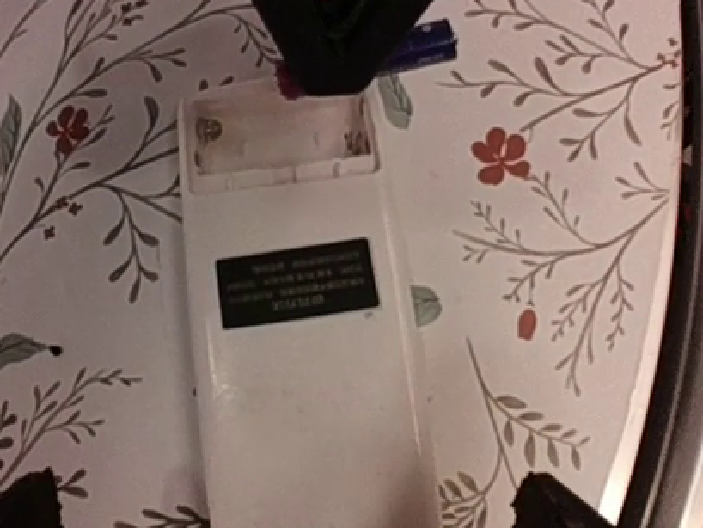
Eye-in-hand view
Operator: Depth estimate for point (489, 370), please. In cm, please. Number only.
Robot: 15.2
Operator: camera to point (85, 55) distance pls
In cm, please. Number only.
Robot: 16.9
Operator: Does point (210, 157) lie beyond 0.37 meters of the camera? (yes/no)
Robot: No
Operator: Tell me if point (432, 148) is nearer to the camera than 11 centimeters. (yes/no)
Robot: No
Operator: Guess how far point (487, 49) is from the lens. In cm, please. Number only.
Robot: 17.6
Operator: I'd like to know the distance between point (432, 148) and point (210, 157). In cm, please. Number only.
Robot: 6.3
